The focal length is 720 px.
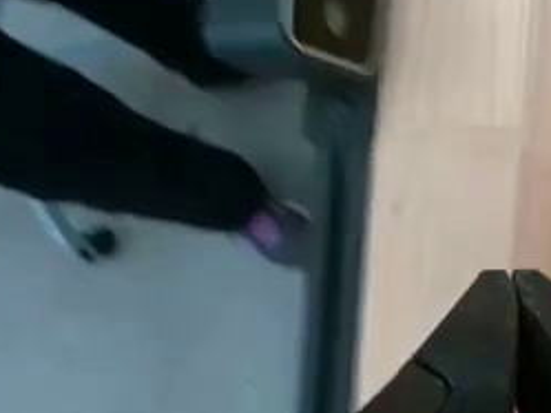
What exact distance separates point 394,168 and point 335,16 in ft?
0.16

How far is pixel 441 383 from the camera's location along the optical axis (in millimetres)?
67

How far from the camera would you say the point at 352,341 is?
21.6 centimetres

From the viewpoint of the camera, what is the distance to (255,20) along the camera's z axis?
0.17m

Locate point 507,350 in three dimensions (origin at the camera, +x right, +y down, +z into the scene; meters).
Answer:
(0.025, 0.016, 0.074)

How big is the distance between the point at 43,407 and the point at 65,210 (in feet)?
1.13

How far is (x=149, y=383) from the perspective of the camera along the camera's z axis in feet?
4.11

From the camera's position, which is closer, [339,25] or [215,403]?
[339,25]

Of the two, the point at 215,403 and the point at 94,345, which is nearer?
the point at 215,403

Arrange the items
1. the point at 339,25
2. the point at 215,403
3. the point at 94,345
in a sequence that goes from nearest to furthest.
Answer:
1. the point at 339,25
2. the point at 215,403
3. the point at 94,345

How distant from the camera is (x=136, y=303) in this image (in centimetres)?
127.0

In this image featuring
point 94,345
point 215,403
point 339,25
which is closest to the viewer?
point 339,25

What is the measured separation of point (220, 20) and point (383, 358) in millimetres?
106

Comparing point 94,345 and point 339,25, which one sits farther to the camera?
point 94,345

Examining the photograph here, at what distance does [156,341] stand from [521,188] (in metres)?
1.11

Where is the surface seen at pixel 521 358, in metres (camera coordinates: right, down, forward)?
(0.029, 0.018, 0.082)

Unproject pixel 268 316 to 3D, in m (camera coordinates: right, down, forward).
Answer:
(-0.004, 0.169, 1.134)

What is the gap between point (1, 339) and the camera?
4.682ft

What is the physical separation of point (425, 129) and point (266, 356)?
96.5 centimetres

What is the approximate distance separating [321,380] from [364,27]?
107mm

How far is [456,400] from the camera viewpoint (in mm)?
64

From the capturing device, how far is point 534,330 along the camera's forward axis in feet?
0.26

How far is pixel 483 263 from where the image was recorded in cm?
19.4
